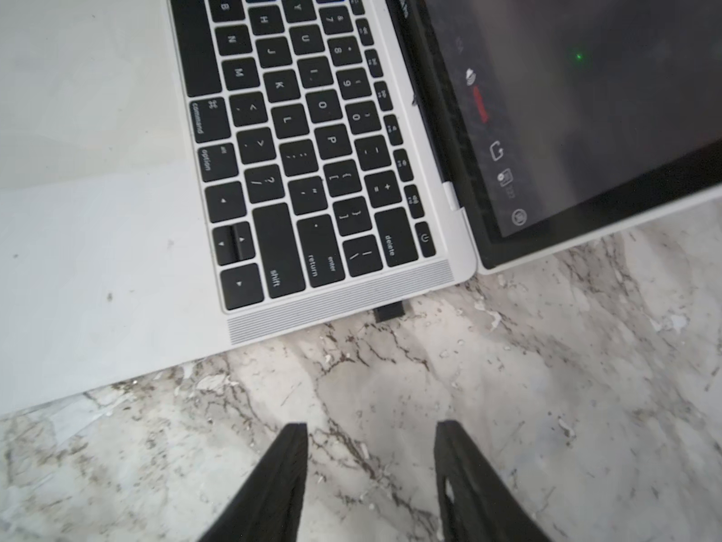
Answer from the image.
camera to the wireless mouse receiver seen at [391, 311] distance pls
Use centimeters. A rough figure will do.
The depth is 14 cm.
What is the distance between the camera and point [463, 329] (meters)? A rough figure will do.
Maybe 0.15 m.
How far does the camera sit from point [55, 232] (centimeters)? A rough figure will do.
Around 13 cm.
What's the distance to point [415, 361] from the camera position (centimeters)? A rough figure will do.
The camera is 15 cm from point [415, 361].
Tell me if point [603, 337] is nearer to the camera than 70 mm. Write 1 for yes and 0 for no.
0
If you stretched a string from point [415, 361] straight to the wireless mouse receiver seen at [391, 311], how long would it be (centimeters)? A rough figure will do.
Just about 3 cm.
